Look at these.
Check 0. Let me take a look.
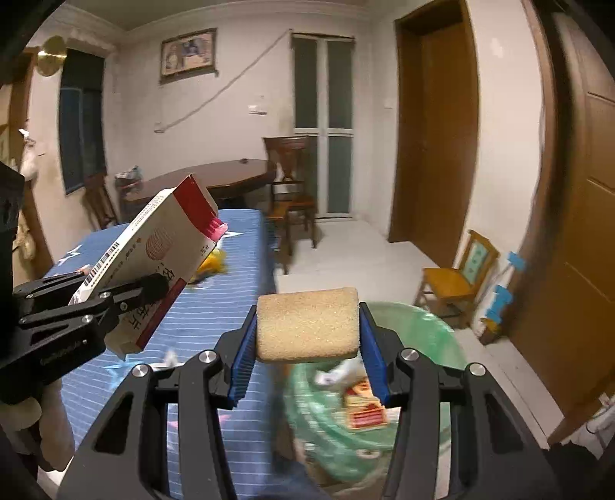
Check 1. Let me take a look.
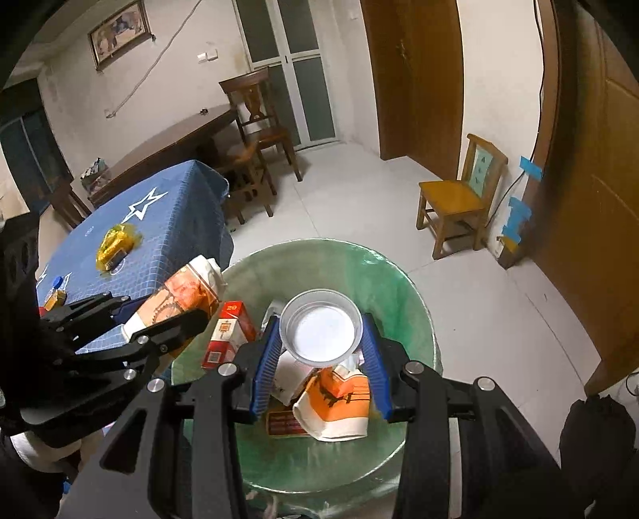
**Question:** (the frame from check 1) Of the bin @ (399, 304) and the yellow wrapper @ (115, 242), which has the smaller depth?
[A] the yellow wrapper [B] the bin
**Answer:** [B] the bin

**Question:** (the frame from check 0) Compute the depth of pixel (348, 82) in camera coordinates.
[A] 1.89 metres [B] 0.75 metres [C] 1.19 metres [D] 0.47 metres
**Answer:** [A] 1.89 metres

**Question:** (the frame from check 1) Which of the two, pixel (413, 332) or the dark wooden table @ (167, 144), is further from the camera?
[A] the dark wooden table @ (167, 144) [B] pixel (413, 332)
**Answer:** [A] the dark wooden table @ (167, 144)

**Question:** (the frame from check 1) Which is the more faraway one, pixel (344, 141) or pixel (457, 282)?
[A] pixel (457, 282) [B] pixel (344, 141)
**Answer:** [B] pixel (344, 141)

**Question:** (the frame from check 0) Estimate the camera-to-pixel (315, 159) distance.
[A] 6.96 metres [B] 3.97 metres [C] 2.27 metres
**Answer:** [C] 2.27 metres

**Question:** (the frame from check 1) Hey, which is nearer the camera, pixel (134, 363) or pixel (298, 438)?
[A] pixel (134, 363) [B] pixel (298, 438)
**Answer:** [A] pixel (134, 363)

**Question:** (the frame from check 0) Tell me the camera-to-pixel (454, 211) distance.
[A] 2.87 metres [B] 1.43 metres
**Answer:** [B] 1.43 metres

